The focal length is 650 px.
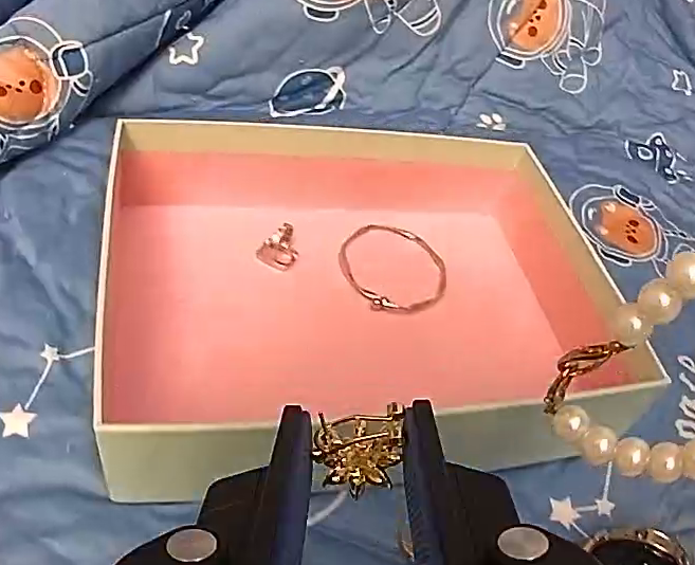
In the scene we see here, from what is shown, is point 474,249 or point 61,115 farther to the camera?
point 474,249

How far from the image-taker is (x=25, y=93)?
27.0cm

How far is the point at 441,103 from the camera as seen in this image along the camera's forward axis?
0.404m

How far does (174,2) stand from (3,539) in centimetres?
26.9

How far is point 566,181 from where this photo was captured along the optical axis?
382 mm

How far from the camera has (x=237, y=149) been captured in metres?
0.281

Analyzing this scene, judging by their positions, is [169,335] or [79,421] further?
[169,335]

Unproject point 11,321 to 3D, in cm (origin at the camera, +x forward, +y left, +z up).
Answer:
(22.4, 12.8, -1.6)

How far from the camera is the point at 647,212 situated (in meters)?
0.382

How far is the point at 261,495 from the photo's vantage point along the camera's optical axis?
0.096 metres

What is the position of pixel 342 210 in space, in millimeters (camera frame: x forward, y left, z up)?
(320, 3, 36)

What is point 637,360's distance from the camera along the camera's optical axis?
23.6 cm

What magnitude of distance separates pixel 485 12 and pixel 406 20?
0.190 feet

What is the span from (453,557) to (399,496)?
147 mm

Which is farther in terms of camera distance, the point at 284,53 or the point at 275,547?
the point at 284,53

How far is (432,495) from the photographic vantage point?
0.091 metres

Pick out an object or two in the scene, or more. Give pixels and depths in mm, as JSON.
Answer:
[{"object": "dark-faced round wristwatch", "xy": [641, 553], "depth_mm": 196}, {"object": "open pale-green rectangular cardboard box", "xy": [191, 460], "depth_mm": 182}]

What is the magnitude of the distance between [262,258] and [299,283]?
0.066ft
